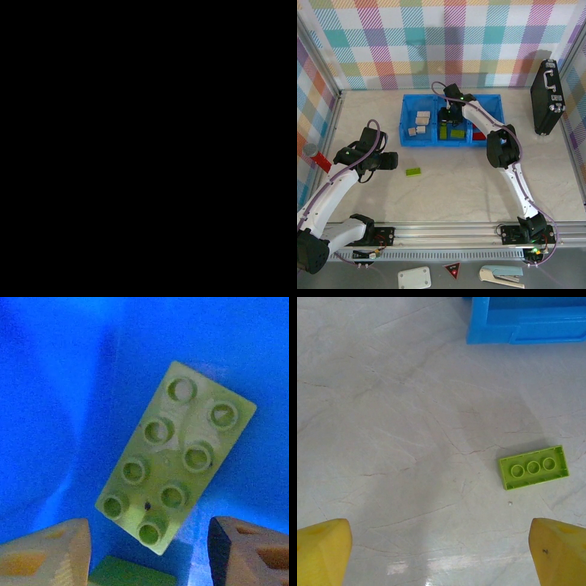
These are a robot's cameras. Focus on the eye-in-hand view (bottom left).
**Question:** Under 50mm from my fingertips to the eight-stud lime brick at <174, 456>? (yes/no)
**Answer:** Yes.

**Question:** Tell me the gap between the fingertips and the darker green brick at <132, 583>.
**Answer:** ~0.031m.

